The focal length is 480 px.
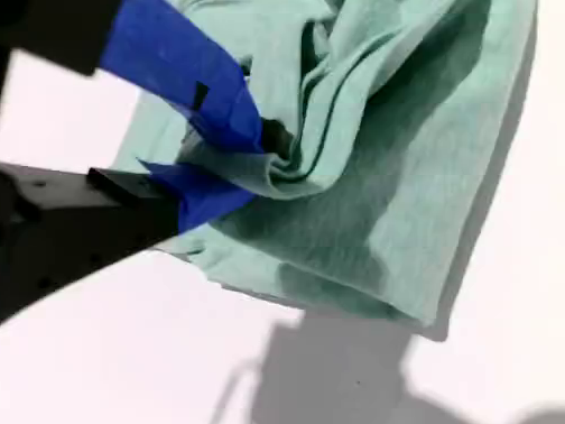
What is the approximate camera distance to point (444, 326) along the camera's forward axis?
0.155m

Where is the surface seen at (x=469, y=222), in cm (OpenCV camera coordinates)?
(5.8, 0.4, 14.9)

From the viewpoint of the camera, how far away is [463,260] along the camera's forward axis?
151 mm

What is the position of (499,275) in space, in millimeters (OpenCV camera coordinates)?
(66, 21, 145)

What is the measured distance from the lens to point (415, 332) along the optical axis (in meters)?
0.161

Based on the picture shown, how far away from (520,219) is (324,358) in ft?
0.293

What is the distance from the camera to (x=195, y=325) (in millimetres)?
223

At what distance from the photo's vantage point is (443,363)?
155 mm

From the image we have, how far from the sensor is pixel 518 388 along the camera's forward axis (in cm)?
14.2

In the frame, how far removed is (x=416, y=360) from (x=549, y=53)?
113 mm

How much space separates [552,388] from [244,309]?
0.378 feet

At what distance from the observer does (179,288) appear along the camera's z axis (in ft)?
0.758

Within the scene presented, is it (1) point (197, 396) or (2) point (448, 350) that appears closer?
(2) point (448, 350)

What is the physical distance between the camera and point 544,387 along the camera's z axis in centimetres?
13.8

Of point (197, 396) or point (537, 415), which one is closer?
point (537, 415)

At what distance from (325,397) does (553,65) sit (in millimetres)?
144

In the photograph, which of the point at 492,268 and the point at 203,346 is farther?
the point at 203,346

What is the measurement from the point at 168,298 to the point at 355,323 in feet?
0.332

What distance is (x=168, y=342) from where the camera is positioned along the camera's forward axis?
233mm

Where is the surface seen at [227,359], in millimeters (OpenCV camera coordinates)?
(-24, 70, 211)
